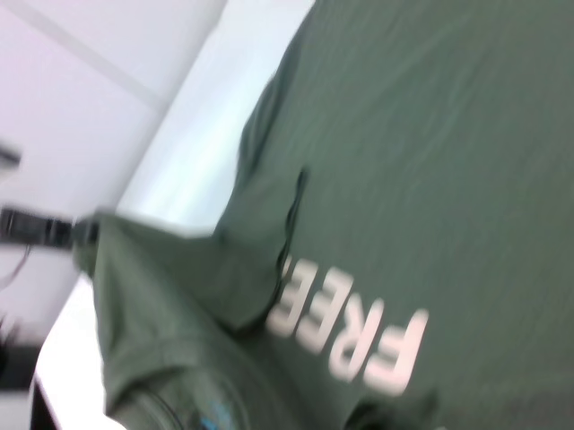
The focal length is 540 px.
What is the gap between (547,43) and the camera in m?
0.36

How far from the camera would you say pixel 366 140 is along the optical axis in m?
0.46

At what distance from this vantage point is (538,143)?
0.33 m

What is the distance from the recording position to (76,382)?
2.269 feet

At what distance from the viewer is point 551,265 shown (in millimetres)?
288

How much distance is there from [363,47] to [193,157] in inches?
12.13

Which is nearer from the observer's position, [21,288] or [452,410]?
[452,410]

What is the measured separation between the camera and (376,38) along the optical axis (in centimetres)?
52.4

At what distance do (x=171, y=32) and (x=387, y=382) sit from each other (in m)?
0.76

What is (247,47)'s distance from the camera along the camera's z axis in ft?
2.55

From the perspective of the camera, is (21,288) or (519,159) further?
(21,288)

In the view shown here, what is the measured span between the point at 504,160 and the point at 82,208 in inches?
28.07

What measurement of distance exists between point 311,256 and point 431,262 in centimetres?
12.1

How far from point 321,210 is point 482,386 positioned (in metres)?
0.21

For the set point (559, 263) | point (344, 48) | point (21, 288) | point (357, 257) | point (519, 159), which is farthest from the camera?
point (21, 288)

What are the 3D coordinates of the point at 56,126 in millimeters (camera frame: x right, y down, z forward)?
(-362, -139, 845)

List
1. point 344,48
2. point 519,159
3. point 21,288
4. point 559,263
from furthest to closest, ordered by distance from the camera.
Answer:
point 21,288 → point 344,48 → point 519,159 → point 559,263

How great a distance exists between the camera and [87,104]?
86.4cm

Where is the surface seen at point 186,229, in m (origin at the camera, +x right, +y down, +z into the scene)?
(-0.128, 0.016, 0.658)

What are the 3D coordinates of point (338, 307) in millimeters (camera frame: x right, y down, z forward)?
(34, 66, 394)

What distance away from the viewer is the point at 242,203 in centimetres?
56.9

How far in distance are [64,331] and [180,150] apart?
1.044ft

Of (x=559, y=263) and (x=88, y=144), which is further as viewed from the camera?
(x=88, y=144)
